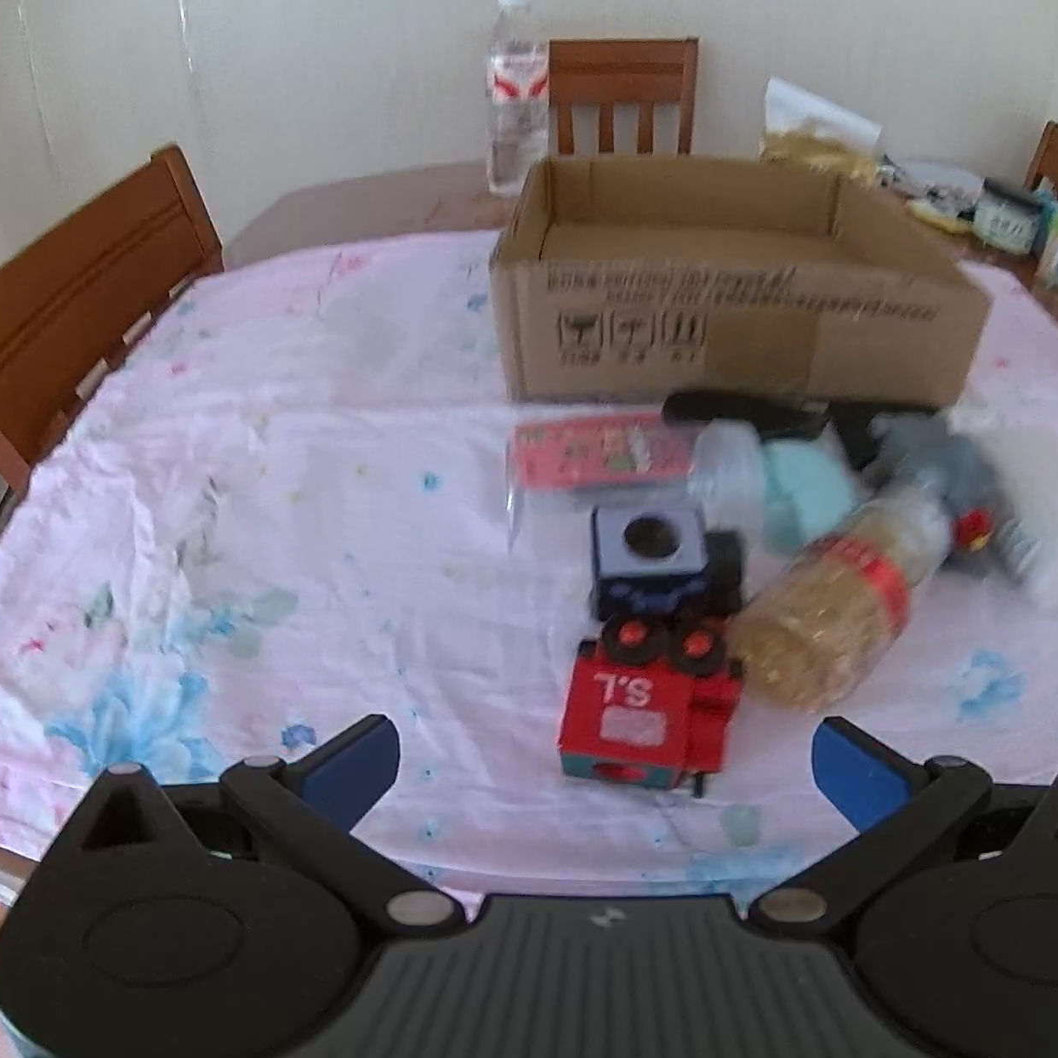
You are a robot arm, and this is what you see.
In the comparison between the cardboard box at (639, 278) and the red toy at (654, 696), the closer to the camera is the red toy.
To grasp the red toy at (654, 696), the gripper must open about 49 mm.
